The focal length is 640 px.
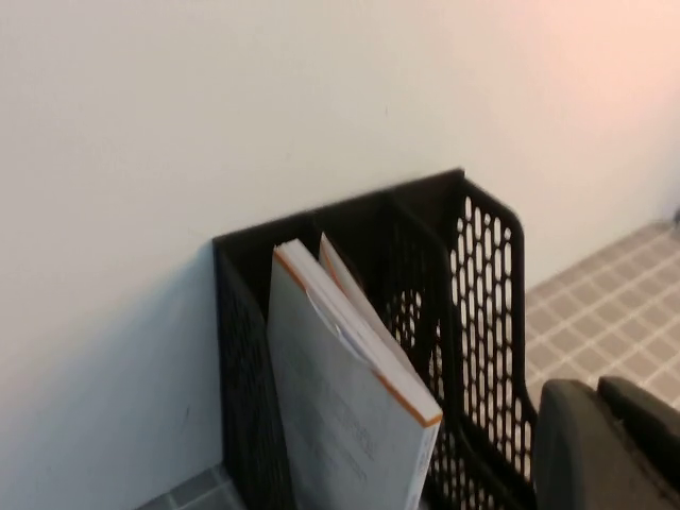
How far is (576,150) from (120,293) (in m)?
0.537

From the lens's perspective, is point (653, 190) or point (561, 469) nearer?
point (561, 469)

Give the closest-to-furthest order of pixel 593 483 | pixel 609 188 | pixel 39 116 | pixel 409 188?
pixel 593 483
pixel 39 116
pixel 409 188
pixel 609 188

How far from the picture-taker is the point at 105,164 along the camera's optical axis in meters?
0.414

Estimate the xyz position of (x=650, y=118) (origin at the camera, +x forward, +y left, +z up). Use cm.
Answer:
(81.5, -39.6, 18.3)

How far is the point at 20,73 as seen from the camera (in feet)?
1.166

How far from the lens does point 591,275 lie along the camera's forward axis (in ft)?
3.101

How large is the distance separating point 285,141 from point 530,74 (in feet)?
0.907

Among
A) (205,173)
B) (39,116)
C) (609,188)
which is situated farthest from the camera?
(609,188)

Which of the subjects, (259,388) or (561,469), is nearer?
(561,469)

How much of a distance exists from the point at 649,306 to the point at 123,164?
756 millimetres

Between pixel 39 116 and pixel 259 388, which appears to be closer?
pixel 39 116

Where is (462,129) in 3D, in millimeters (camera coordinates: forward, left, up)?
(608, -120, 127)

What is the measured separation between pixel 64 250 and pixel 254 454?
0.230 meters

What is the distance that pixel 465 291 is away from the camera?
0.653 metres

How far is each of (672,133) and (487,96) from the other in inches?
16.73

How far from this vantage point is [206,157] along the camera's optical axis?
0.458 meters

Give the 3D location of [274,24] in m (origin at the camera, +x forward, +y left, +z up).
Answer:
(0.432, 0.041, 0.160)

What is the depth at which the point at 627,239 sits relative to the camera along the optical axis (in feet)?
3.331

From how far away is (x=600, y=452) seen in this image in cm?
8.4

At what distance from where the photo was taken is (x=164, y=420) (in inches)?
22.73

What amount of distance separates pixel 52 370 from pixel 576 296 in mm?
698

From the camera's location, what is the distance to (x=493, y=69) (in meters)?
0.588
